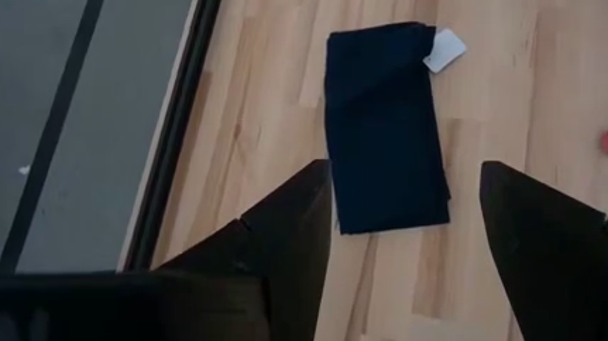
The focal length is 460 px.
Q1. How broad is the navy cloth (cm)?
A1. About 11.5 cm

Q2. I need the length of the navy cloth. (Unit: cm)
A2. About 21.7 cm

